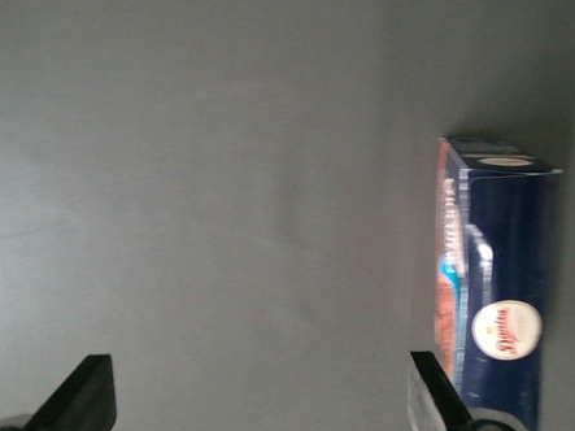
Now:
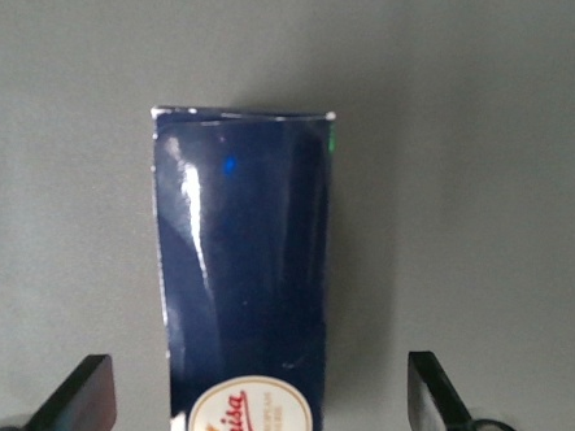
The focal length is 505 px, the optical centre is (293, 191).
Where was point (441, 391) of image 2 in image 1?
on the gripper
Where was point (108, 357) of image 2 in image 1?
on the gripper
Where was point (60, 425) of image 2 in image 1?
on the gripper
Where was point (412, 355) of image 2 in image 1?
on the gripper
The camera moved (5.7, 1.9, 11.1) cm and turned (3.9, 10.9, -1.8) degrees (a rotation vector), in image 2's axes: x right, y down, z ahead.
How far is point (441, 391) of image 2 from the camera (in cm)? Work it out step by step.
Match in image 1: it moves with the camera, so can't triangulate
Depth ~ 12.1 cm
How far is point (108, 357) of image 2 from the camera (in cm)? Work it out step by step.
Match in image 1: it moves with the camera, so can't triangulate
Depth ~ 14.5 cm
